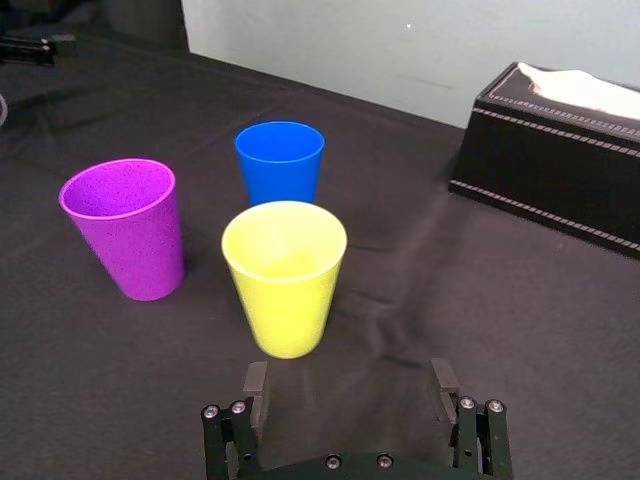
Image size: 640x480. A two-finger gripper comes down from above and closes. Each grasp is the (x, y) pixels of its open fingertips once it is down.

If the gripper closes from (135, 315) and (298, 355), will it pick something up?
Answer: No

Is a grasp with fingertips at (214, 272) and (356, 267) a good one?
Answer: Yes

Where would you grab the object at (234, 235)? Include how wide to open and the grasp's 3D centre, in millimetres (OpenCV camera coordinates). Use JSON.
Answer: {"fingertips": [[209, 278], [360, 273]], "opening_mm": 86, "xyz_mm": [-22, 17, 226]}

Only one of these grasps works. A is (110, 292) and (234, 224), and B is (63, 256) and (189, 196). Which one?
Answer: B

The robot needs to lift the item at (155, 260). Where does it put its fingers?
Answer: [[58, 245], [198, 205]]

